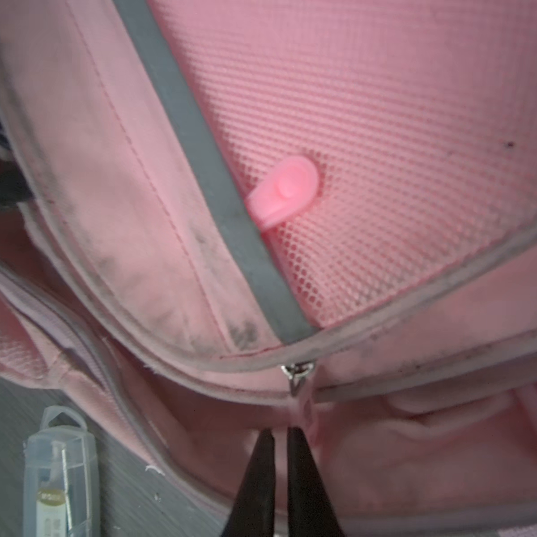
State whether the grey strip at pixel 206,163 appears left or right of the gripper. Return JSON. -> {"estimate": "left"}
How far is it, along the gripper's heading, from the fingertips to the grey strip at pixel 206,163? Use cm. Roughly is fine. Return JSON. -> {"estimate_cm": 3}
